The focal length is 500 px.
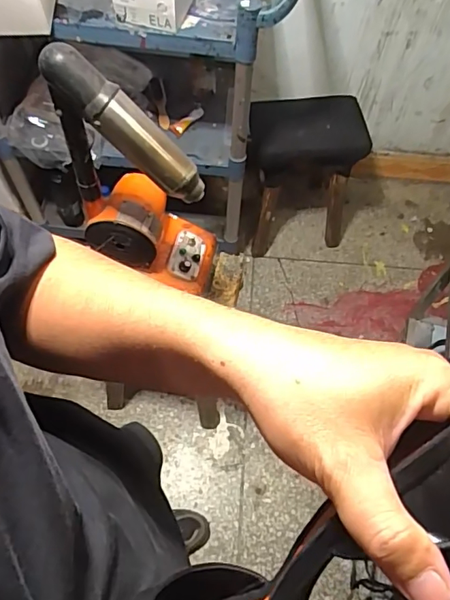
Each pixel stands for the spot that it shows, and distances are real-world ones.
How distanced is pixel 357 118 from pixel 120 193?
32.77 inches

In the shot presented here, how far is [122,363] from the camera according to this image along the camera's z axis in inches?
12.47

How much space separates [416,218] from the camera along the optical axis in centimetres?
182.1

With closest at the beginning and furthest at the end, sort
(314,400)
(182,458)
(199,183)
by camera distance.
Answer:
1. (314,400)
2. (199,183)
3. (182,458)

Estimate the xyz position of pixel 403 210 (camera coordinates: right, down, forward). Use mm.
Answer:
(687, -343, 1860)

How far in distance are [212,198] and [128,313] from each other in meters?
1.405

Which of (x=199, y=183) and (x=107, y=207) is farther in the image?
(x=107, y=207)

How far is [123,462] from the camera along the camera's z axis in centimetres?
43.5

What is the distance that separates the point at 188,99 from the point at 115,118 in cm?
82.0

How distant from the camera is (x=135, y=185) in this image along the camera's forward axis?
93.4 cm

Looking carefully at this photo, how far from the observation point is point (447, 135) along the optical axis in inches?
68.47

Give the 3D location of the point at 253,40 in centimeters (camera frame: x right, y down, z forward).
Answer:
(5.7, -51.1, 95.8)

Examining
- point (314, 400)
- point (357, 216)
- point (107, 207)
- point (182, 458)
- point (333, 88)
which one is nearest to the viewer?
point (314, 400)

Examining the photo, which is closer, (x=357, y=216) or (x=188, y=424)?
(x=188, y=424)

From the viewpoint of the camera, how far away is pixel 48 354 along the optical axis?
0.347 meters

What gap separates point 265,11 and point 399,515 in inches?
37.29

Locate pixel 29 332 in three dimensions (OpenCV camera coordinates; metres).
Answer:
(-0.130, 0.021, 0.339)

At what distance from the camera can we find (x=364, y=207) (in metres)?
1.814

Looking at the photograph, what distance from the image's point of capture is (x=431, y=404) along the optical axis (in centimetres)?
21.6

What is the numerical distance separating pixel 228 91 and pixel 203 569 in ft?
4.457

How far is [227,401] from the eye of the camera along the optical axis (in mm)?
1470

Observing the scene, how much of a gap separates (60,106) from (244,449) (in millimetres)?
1035

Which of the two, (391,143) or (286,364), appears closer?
(286,364)
